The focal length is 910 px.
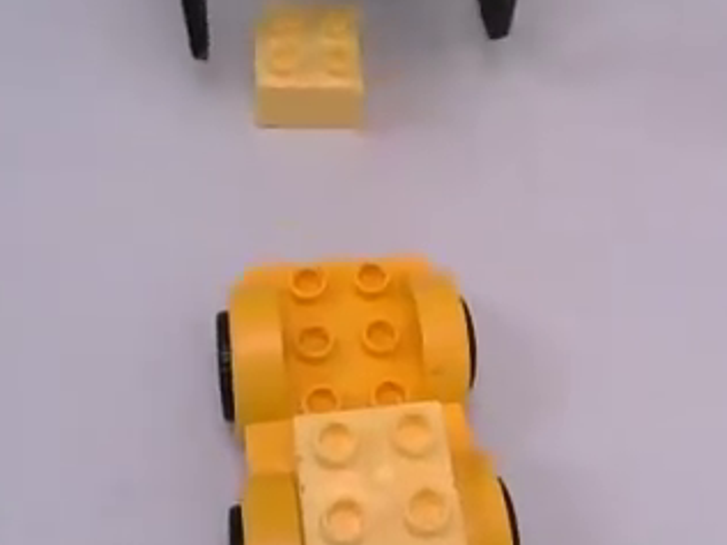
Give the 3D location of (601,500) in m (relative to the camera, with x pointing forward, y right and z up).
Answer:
(0.227, 0.060, -0.057)

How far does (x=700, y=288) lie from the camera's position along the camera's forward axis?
26.2 cm

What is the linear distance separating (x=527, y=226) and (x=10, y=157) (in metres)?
0.151

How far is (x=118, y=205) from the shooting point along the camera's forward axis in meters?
0.258

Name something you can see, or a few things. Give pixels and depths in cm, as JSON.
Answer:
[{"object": "car", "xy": [360, 336], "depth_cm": 22.0}]

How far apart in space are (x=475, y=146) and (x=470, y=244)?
0.037 metres

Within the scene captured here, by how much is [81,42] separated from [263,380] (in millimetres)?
144

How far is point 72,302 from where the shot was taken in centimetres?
24.2

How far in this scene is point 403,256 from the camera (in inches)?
10.14

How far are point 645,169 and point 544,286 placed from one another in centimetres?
5.9

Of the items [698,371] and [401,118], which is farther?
[401,118]

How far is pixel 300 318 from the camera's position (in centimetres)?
22.2

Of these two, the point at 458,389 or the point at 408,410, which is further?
the point at 458,389

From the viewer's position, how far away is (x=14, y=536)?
21.2 centimetres

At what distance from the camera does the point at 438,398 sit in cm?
21.2

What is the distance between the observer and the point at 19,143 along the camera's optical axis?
0.872 feet

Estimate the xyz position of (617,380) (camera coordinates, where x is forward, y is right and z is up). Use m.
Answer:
(0.244, 0.070, -0.029)

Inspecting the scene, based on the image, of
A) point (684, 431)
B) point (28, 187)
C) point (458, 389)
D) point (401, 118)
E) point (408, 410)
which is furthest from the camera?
point (401, 118)
